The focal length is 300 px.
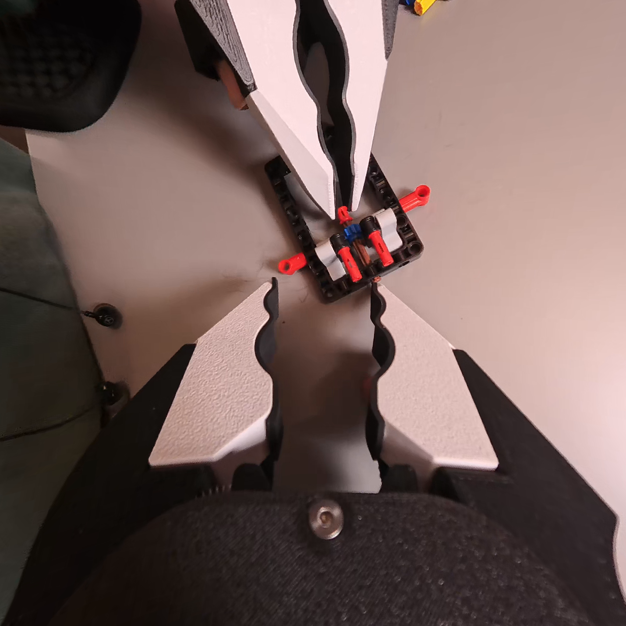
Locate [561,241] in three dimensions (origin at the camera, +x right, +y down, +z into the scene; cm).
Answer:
(11.5, -3.3, 13.1)

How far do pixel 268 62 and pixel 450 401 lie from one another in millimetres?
132

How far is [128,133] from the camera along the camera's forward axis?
0.755ft

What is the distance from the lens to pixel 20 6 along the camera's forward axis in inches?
7.78

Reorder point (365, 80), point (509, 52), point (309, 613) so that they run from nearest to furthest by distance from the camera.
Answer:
point (309, 613)
point (365, 80)
point (509, 52)

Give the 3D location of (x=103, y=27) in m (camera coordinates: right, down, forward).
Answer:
(-0.155, -0.213, 0.227)

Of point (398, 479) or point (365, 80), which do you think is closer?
point (398, 479)

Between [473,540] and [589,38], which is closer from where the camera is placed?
[473,540]

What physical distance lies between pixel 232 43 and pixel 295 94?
26mm

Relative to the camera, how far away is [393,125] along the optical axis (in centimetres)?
16.4

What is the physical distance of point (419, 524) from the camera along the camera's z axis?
0.048 meters

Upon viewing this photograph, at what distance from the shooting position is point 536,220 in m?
0.135

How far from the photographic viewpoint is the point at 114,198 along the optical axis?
0.226 m

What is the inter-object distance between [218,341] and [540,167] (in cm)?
16.7

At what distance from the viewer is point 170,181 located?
21.1cm

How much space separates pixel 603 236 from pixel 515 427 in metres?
0.119

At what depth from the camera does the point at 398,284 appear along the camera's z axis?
0.153 meters

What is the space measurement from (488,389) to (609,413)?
0.300 feet

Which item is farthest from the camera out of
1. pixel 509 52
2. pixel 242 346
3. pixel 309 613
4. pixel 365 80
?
pixel 509 52

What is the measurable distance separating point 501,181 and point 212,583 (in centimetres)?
18.0

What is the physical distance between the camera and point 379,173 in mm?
155

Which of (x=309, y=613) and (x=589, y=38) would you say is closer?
(x=309, y=613)

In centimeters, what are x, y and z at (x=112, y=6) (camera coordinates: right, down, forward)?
(-14.9, -23.1, 22.9)
